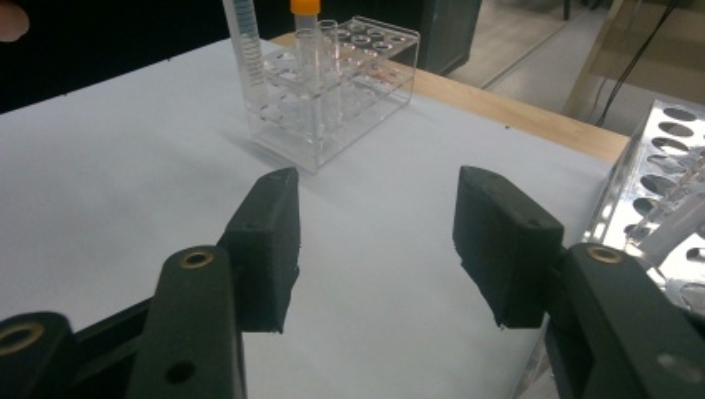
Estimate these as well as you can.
Which lies at the greater depth: pixel x=57, y=283 or pixel x=582, y=325? Farther: pixel x=57, y=283
Guess how far pixel x=411, y=266 is from the lens. (in cm) Round it. Depth: 24 centimeters.
Am I right that pixel x=670, y=55 is closer to the camera than pixel x=587, y=143, or not? Yes or no? No.
How much distance separates the camera from pixel x=185, y=223, in cm? Round it. About 26 centimeters from the camera.
